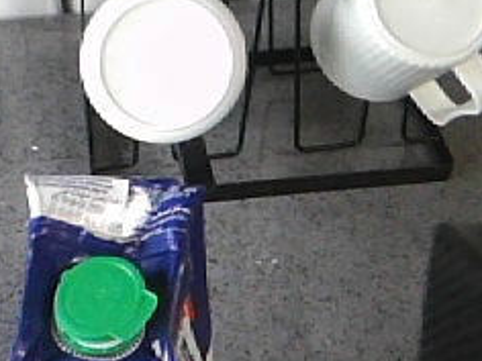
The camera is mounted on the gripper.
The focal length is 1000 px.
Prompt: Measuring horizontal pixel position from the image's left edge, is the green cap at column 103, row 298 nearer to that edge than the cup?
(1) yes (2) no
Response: (1) yes

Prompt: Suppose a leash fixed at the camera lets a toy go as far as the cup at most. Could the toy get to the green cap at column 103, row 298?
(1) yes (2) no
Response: (1) yes

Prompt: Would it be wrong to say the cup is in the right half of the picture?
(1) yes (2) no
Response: (2) no

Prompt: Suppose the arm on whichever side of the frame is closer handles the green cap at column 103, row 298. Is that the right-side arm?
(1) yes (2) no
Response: (2) no

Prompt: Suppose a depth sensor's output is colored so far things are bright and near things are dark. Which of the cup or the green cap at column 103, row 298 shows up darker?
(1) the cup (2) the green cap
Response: (2) the green cap

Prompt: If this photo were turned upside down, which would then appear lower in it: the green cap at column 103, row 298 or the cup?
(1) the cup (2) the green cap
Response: (1) the cup

